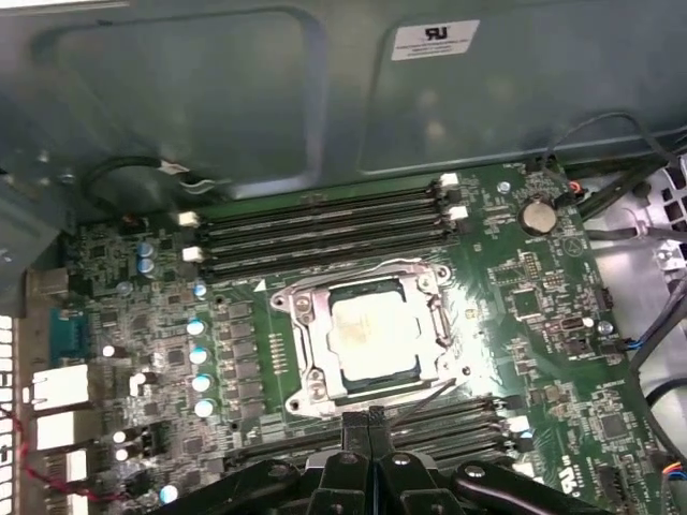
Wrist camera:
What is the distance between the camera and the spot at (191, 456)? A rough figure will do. The spot at (191, 456) is at a depth of 21cm.
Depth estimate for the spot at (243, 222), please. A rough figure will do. Along the camera's viewing axis, the spot at (243, 222) is 24cm out.
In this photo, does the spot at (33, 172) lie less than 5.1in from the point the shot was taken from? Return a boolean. false
